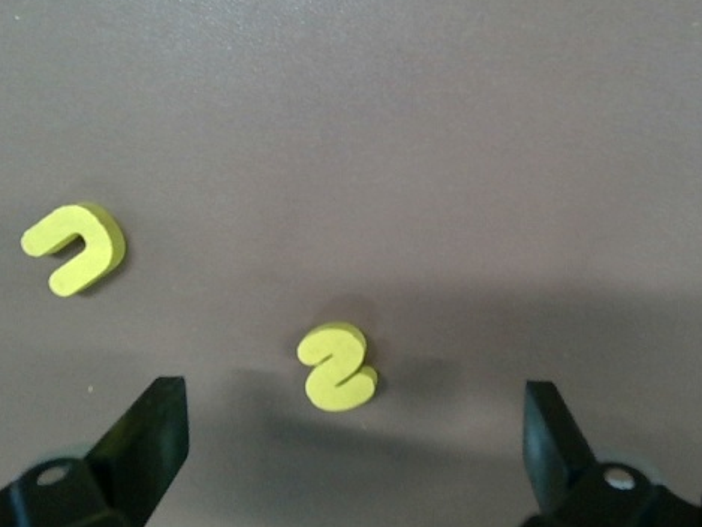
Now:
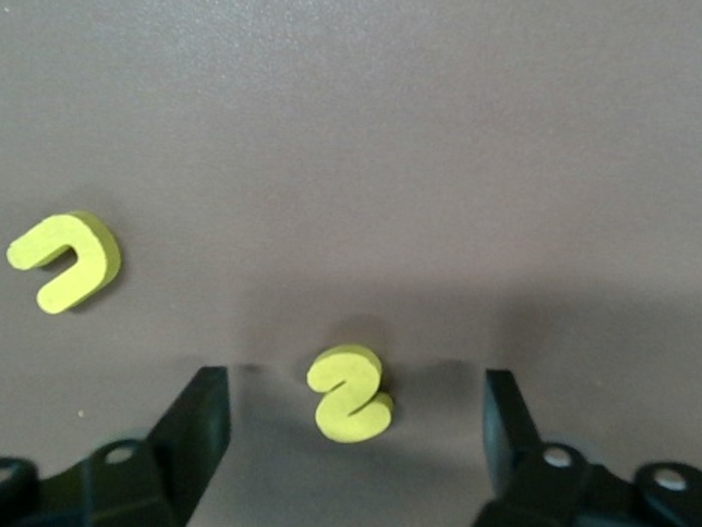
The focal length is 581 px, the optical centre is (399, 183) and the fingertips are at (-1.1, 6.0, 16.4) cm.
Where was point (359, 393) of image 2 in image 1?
[345, 366]
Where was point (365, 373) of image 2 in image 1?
[351, 347]
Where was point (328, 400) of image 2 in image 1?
[317, 372]
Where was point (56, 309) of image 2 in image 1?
[66, 292]
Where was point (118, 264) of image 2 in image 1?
[123, 250]
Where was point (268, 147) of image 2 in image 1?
[260, 141]
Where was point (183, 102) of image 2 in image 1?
[180, 101]
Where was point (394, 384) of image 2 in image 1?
[378, 358]
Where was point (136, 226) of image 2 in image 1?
[139, 216]
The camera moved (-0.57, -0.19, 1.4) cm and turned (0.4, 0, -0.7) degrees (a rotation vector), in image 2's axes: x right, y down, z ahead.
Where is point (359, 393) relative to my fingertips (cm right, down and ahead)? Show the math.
In image 1: (345, 366)
Lens distortion: small
Without the rotation = (345, 366) rotated by (-0.4, 0, 0.7) degrees = (343, 370)
Disparity in y = 370 - 393 = -23 px
Pixels from centre = 370 - 183 = 187 px
Depth = (focal length * move down - pixels from centre * move ahead) / disparity = (581 * (-0.19) - 187 * 1.4) / (-23) = (-110.39 - 261.8) / (-23) = -372.19 / (-23) = 16.2 cm
Right of the camera = (x - centre x) * depth / focal length = (359 - 399) * 16.2 / 581 = -1.1 cm
Down from the camera = (y - centre y) * depth / focal length = (393 - 183) * 16.2 / 581 = 5.9 cm
Offset = (right, down, depth) - fingertips = (-1.1, 5.9, 16.2) - (-1.1, 6.0, 16.4) = (0.0, -0.1, -0.2) cm
Is that point where the fingertips would close? yes
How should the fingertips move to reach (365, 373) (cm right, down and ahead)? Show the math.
In image 1: (351, 347)
Lens distortion: small
Without the rotation = (351, 347) rotated by (-0.4, 0, 0.7) degrees = (349, 351)
Disparity in y = 351 - 373 = -22 px
Pixels from centre = 351 - 183 = 168 px
Depth = (focal length * move down - pixels from centre * move ahead) / disparity = (581 * (-0.19) - 168 * 1.4) / (-22) = (-110.39 - 235.2) / (-22) = -345.59 / (-22) = 15.7 cm
Right of the camera = (x - centre x) * depth / focal length = (365 - 399) * 15.7 / 581 = -0.9 cm
Down from the camera = (y - centre y) * depth / focal length = (373 - 183) * 15.7 / 581 = 5.1 cm
Offset = (right, down, depth) - fingertips = (-0.9, 5.1, 15.7) - (-1.1, 6.0, 16.4) = (0.2, -0.9, -0.7) cm
Is that point where the fingertips would close? yes
